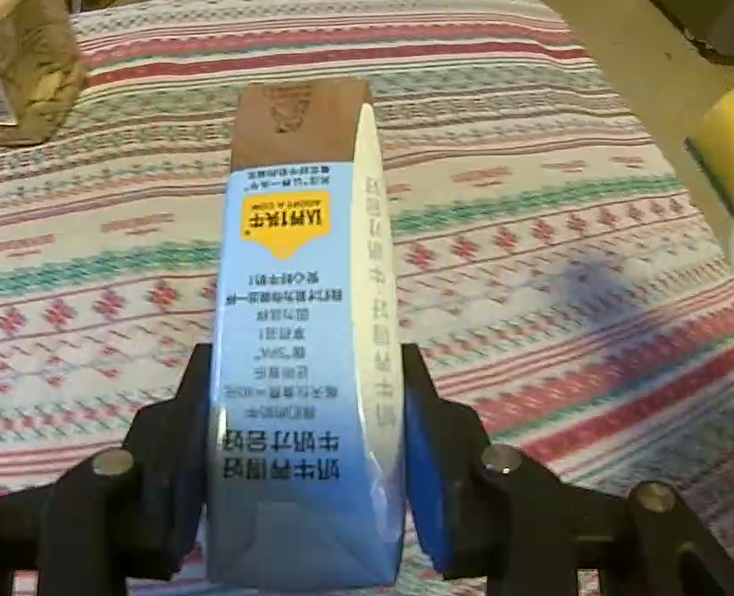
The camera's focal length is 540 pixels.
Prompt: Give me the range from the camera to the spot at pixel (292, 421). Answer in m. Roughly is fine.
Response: 0.10 m.

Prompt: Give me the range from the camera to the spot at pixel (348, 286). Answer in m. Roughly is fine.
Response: 0.10 m.

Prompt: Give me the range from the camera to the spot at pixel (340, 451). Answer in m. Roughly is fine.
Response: 0.09 m.

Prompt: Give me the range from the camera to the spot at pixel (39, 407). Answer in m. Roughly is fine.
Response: 0.21 m.

